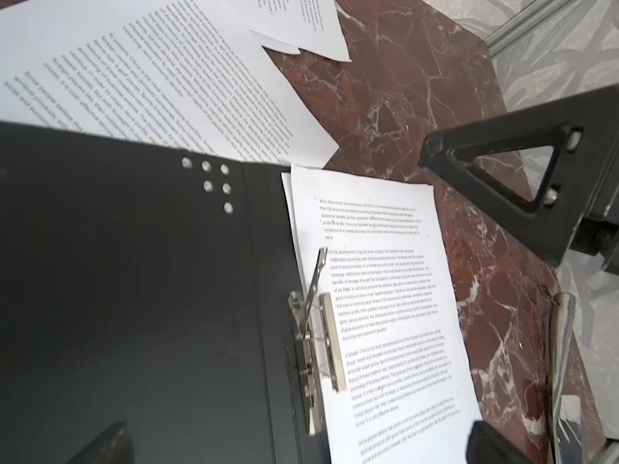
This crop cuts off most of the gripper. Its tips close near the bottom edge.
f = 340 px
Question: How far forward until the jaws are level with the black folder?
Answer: Roughly 97 mm

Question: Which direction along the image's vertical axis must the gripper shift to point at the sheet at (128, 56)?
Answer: Up

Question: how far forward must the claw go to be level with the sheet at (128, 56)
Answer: Roughly 218 mm

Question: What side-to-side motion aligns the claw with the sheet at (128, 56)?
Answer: Left by 121 mm

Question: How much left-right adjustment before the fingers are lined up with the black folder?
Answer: Left by 135 mm

